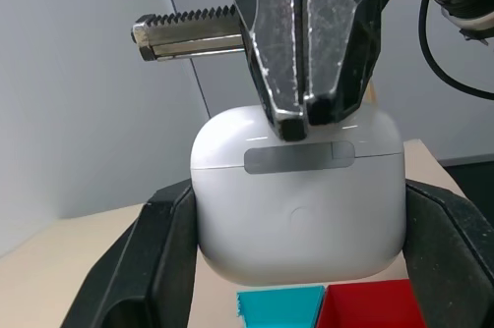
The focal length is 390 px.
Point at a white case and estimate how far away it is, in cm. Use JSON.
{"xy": [282, 223], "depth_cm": 8.7}
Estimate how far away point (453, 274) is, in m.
0.070
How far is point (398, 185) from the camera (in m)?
0.087
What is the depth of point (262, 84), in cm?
7.2
